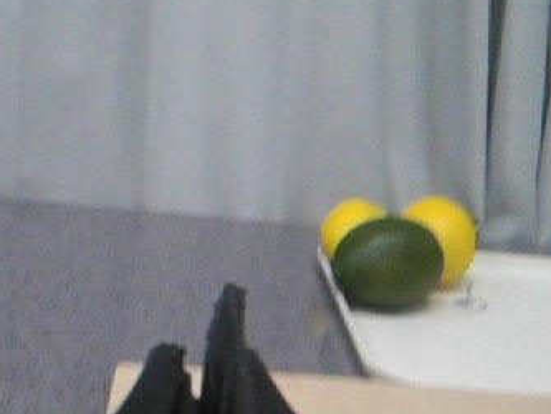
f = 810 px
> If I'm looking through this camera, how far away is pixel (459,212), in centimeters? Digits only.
66.8
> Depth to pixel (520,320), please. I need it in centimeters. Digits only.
62.4
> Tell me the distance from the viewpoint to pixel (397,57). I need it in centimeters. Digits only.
79.5
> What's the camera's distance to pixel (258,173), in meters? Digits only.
0.811
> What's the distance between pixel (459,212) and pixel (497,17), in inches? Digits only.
9.1
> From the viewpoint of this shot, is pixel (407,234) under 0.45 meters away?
no
